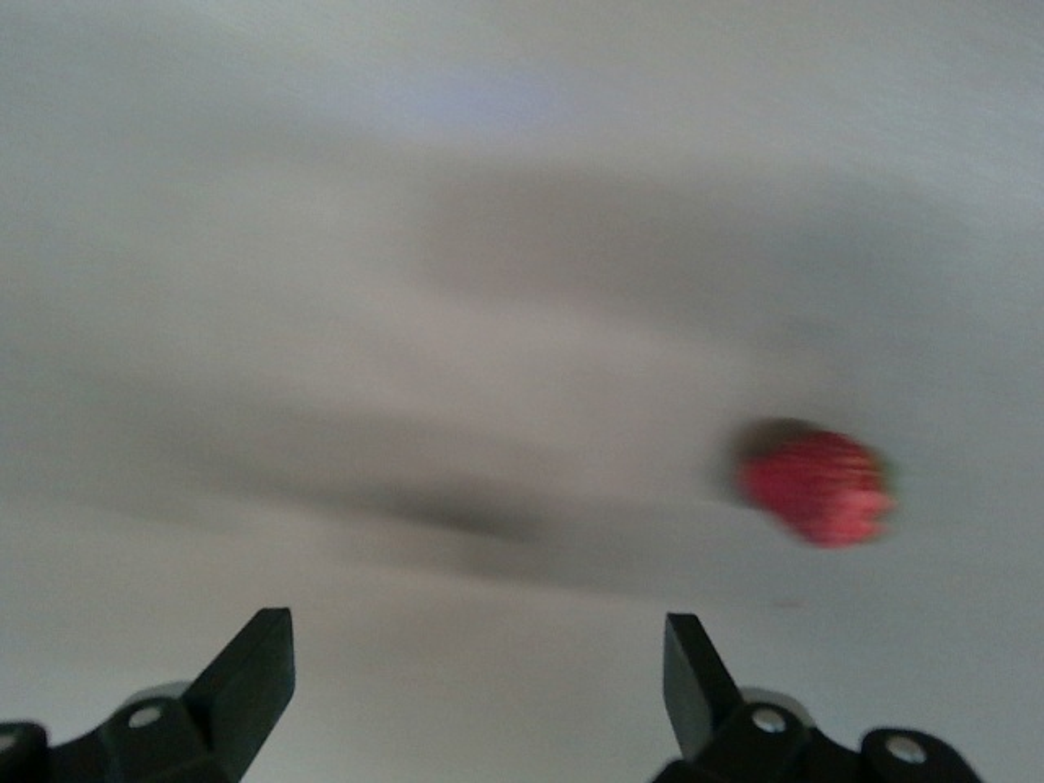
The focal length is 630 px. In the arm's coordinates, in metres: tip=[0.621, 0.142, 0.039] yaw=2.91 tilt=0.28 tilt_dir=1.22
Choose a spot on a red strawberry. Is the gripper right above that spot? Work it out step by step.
Red strawberry: pixel (821, 482)
Where the gripper would land: (495, 527)
Offset right in the picture ≈ 0.089 m
Offset up in the picture ≈ 0.030 m
Picture right, in the arm's axes = (cos(yaw), sin(yaw)) = (cos(2.91), sin(2.91)) = (-0.973, 0.230)
Picture up, in the arm's axes = (-sin(yaw), cos(yaw)) = (-0.230, -0.973)
Move = offset right × picture right + offset up × picture up = 0.089 × (-0.973, 0.230) + 0.030 × (-0.230, -0.973) = (-0.093, -0.009) m
New position = tip + move = (0.621, 0.142) + (-0.093, -0.009) = (0.528, 0.133) m
Length of the move = √((-0.093)² + (-0.009)²) = 0.093 m
Lined up (within 0.02 m)? 0.093 ≥ 0.02, so no
